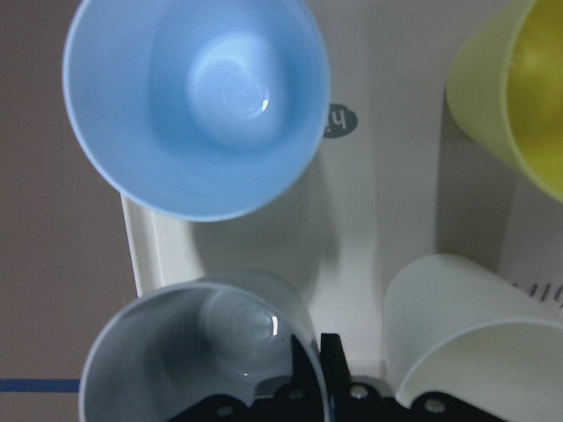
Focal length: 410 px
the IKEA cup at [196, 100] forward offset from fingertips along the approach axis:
5.0cm
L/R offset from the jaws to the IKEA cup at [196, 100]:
left 5.5cm
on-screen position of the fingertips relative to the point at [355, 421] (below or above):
above
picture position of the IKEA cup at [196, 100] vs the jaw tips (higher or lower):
higher
